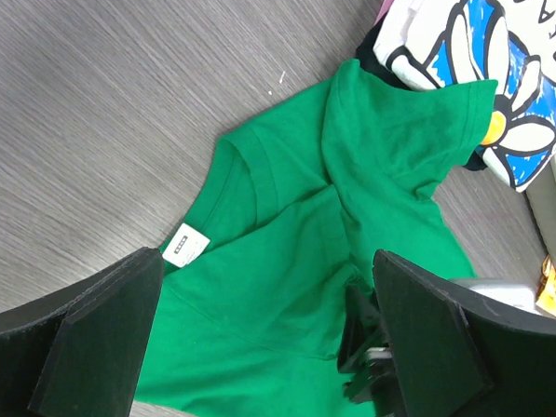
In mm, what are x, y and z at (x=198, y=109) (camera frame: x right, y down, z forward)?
(-61, -76, 282)

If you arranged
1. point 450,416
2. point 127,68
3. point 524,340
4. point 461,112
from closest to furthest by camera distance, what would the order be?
point 524,340
point 450,416
point 127,68
point 461,112

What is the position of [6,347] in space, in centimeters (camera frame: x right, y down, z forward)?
(-4.6, 2.4, 6.1)

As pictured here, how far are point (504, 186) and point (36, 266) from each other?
0.52 metres

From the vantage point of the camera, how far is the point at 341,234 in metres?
0.35

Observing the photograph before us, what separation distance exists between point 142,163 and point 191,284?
10.3cm

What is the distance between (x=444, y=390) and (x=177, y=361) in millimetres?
261

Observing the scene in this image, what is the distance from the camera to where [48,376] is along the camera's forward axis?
0.07 meters

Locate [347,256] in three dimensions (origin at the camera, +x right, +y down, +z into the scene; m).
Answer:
(0.067, 0.046, 0.354)

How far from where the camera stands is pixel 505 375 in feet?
0.22

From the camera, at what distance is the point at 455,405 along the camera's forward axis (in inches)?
3.30

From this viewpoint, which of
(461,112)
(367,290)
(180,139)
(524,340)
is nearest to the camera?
(524,340)

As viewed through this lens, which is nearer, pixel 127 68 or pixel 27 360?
pixel 27 360

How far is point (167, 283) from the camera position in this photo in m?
0.28

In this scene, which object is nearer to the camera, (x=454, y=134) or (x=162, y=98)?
(x=162, y=98)

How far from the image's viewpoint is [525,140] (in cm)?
34.9

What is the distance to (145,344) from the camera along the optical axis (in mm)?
128

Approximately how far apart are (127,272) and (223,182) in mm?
189

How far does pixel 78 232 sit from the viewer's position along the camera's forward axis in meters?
0.26

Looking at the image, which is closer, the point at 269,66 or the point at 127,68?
the point at 127,68

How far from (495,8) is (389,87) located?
11.0 centimetres

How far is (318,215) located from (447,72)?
0.16m

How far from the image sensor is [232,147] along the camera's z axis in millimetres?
295
